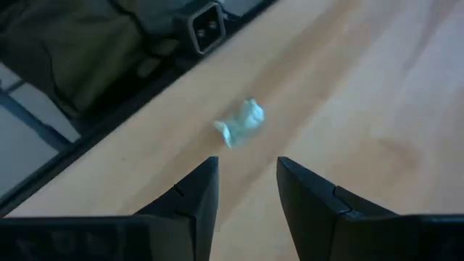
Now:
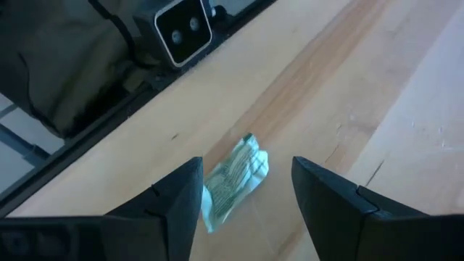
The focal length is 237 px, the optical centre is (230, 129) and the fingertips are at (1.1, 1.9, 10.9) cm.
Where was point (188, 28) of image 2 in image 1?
[208, 27]
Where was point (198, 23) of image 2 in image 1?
[216, 23]
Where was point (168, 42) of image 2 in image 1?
[197, 37]
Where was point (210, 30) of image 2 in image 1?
[223, 29]
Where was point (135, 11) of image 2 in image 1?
[174, 15]
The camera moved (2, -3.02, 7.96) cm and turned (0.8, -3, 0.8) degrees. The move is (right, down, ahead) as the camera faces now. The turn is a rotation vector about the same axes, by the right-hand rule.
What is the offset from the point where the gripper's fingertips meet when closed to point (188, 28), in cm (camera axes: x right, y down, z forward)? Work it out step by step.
Match in image 1: (208, 27)
Lens distortion: small
Without the rotation = (208, 27) rotated by (-0.8, 3, -0.8) degrees = (219, 31)
Parallax in x = 219 − 188 = 31 px
Pixels from centre = 219 − 230 = -11 px
Depth = (focal length × move right − pixels from centre × move ahead) ÷ parallax = (237 × 2 − (-11) × 7.96) ÷ 31 = (474 − (-87.56)) ÷ 31 = 561.56 ÷ 31 = 18.1 cm
Right of the camera = (x − centre x) × depth ÷ focal length = (188 − 230) × 18.1 ÷ 237 = -3.2 cm
Down from the camera = (y − centre y) × depth ÷ focal length = (28 − 129) × 18.1 ÷ 237 = -7.7 cm
Offset = (right, down, depth) − fingertips = (-3.2, -7.7, 18.1) − (1.1, 1.9, 10.9) = (-4.3, -9.6, 7.2) cm
Is that point where the fingertips would close? no
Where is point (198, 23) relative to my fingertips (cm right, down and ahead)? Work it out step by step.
Match in image 1: (216, 23)
Lens distortion: small
Without the rotation = (216, 23) rotated by (-0.8, 3, -0.8) degrees = (227, 27)
Parallax in x = 227 − 198 = 29 px
Pixels from centre = 227 − 230 = -3 px
Depth = (focal length × move right − pixels from centre × move ahead) ÷ parallax = (237 × 2 − (-3) × 7.96) ÷ 29 = (474 − (-23.88)) ÷ 29 = 497.88 ÷ 29 = 17.2 cm
Right of the camera = (x − centre x) × depth ÷ focal length = (198 − 230) × 17.2 ÷ 237 = -2.3 cm
Down from the camera = (y − centre y) × depth ÷ focal length = (23 − 129) × 17.2 ÷ 237 = -7.7 cm
Offset = (right, down, depth) − fingertips = (-2.3, -7.7, 17.2) − (1.1, 1.9, 10.9) = (-3.4, -9.6, 6.3) cm
Is that point where the fingertips would close? no
